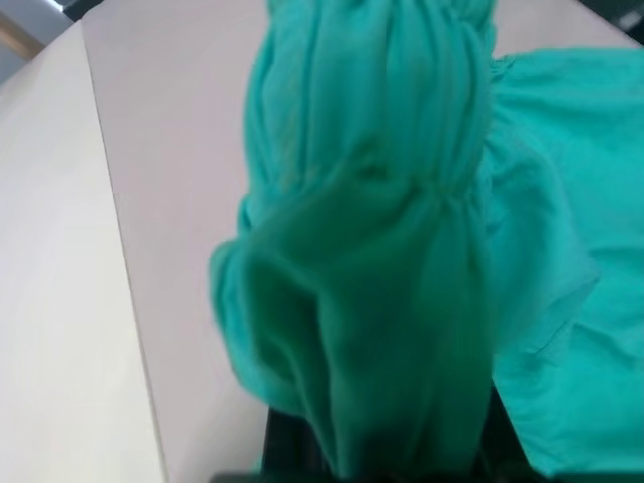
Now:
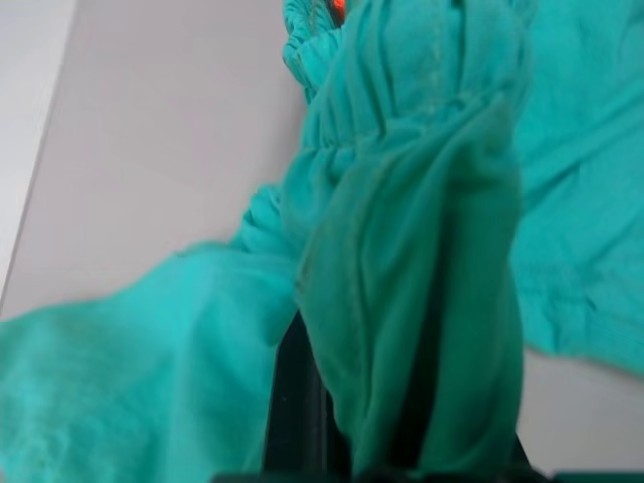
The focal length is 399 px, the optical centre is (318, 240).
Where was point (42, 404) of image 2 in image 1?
out of view
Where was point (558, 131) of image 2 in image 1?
[621, 239]
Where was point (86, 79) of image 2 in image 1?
[142, 274]
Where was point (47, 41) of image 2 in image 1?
[95, 244]
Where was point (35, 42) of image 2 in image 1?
[86, 248]
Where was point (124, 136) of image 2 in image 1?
[197, 325]
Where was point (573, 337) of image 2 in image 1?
out of view
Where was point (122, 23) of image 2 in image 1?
[152, 206]
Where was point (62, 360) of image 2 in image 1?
out of view
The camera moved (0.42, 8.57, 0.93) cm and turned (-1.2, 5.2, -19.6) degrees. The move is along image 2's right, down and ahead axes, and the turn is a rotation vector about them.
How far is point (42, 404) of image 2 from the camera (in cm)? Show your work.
Same point in image 1: out of view, so can't triangulate
Depth ≈ 16.5 cm
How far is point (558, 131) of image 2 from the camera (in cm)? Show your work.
Same point in image 1: (621, 239)
Lens distortion: too large to triangulate
Depth ≈ 17.3 cm
